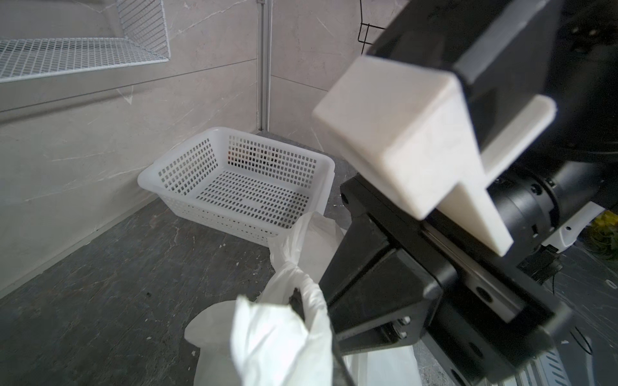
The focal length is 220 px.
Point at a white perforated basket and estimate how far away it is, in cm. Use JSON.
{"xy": [241, 182], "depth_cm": 58.7}
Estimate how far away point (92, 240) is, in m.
0.410
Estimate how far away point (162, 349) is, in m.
0.303
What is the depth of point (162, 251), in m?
0.414
